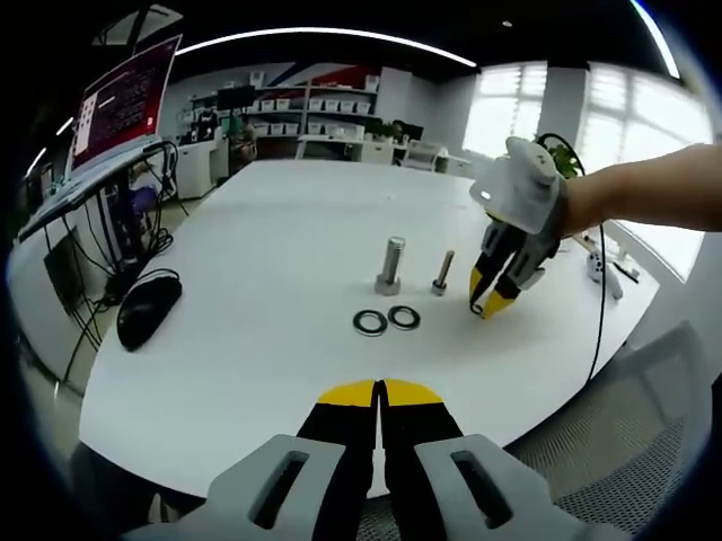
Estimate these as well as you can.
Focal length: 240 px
Which is the far one, the thin stud at (443, 272) or the surface at (417, 138)?
Looks like the surface at (417, 138).

depth from camera for the thick stud at (392, 266)
The camera is 271 millimetres from the thick stud at (392, 266).

What's the z-distance of the surface at (341, 250) from the camera?
Depth: 354 millimetres.

Of the surface at (293, 221) and the surface at (292, 249), which one is farther from the camera?
The surface at (293, 221) is more distant.

Any idea how far the thick stud at (392, 266) is from the thin stud at (443, 272)?
I'd say 68 millimetres.

